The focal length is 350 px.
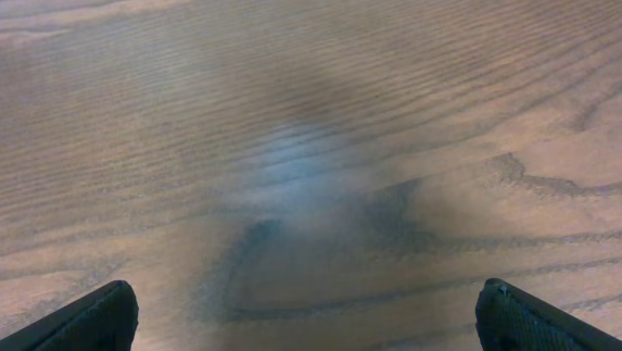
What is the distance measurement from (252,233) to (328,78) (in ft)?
0.356

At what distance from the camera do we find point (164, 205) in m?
0.188

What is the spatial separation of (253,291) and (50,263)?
4.21 inches

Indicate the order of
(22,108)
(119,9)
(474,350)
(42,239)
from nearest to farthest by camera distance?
(474,350)
(42,239)
(22,108)
(119,9)

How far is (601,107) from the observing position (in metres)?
0.211

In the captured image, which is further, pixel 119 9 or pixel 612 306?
pixel 119 9

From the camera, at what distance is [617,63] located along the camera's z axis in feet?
0.739

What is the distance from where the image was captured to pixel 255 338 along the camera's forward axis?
0.524ft

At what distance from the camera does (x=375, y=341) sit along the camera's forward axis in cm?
15.9

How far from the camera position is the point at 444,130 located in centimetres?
20.6

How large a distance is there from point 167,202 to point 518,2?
0.269 metres

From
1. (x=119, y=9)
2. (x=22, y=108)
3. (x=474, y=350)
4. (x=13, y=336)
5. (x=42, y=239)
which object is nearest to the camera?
(x=13, y=336)

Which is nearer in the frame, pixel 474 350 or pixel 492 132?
pixel 474 350

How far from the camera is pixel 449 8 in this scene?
9.81 inches

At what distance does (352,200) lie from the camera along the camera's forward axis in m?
0.188

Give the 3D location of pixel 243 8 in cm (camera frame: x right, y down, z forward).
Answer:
(-4.9, -12.0, 25.3)

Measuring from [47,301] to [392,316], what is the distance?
0.550 ft

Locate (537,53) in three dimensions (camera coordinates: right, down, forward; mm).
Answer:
(147, -79, 230)

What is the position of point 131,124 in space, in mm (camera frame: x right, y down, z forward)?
(-109, -31, 212)

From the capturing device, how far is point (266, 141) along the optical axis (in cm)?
20.5

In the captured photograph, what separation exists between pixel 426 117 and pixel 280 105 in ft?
0.286

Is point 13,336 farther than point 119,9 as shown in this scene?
No

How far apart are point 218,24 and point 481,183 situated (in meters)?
0.199
